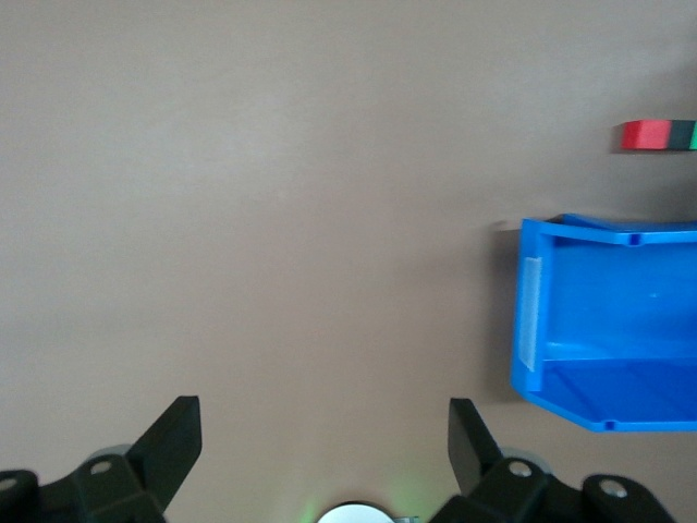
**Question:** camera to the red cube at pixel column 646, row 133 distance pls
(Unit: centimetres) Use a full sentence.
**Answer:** The red cube at pixel column 646, row 133 appears at a camera distance of 52 centimetres.

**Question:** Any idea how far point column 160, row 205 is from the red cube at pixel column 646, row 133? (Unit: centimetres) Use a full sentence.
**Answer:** The straight-line distance between point column 160, row 205 and the red cube at pixel column 646, row 133 is 64 centimetres.

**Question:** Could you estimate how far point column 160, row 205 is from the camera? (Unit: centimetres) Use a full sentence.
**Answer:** From where the picture was taken, point column 160, row 205 is about 60 centimetres away.

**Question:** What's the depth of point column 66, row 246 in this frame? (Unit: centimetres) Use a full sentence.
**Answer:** From where the picture was taken, point column 66, row 246 is about 61 centimetres away.

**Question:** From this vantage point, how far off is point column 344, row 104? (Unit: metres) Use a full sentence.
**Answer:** Point column 344, row 104 sits 0.55 metres from the camera.

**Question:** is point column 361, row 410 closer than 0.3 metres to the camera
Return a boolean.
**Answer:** false

